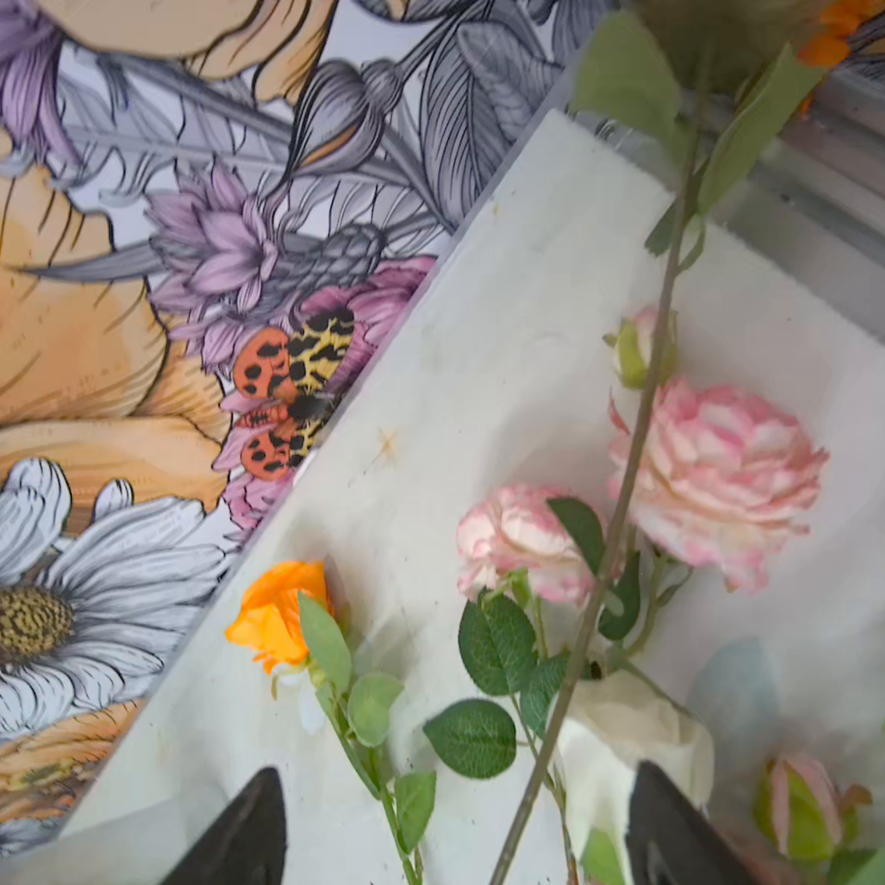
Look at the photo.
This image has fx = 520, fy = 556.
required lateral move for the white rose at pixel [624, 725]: Right
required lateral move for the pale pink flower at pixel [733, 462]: Right
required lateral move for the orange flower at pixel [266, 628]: Left
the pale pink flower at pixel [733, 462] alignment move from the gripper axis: 8.7 cm right, 2.0 cm up
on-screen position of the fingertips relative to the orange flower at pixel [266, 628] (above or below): Below
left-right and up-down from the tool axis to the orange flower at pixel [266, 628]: 12.4 cm left, 13.5 cm down
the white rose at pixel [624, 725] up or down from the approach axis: Down
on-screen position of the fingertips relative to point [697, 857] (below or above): Above
